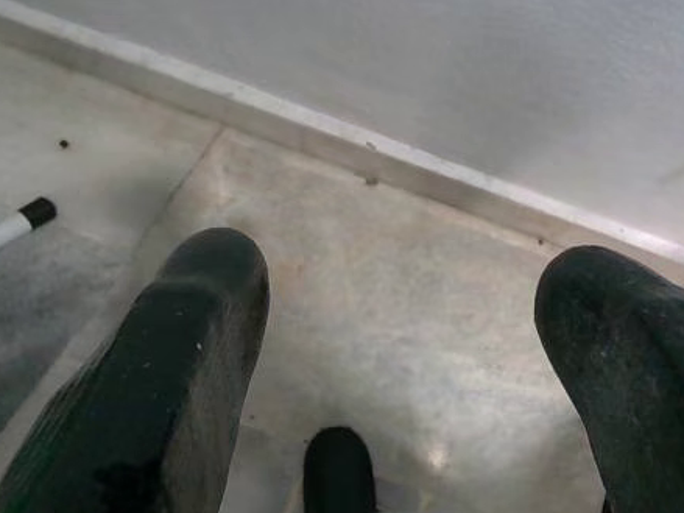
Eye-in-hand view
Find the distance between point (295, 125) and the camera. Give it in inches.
25.4 in
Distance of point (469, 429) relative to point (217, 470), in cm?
62.6 cm
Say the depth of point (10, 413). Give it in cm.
65.3 cm
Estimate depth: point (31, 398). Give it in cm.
65.6 cm
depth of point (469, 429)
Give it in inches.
26.3 in
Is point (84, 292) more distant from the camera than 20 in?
yes
